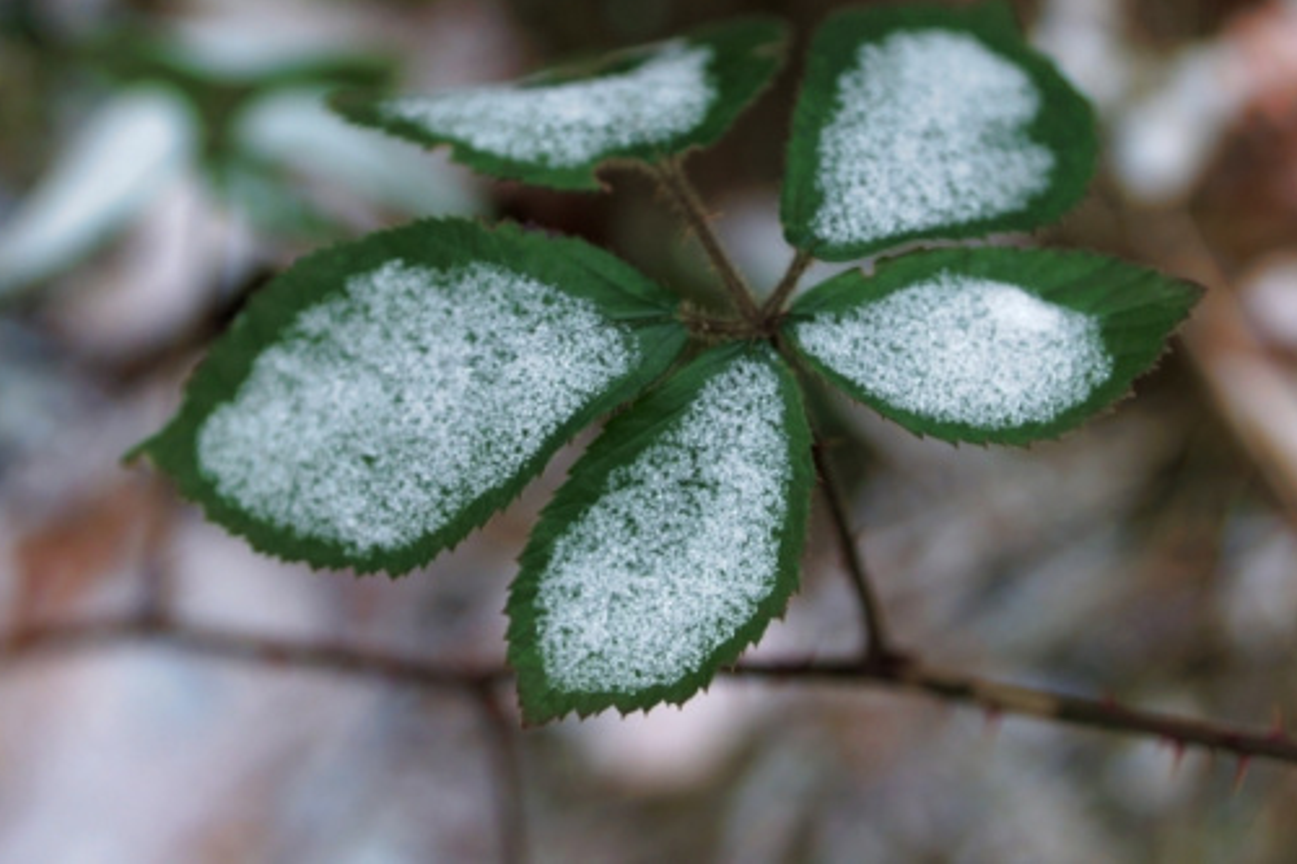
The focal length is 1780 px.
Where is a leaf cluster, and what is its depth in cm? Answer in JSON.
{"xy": [660, 377], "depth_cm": 16.4}
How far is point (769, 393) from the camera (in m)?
0.16
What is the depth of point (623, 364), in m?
0.16
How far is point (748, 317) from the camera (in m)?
0.17
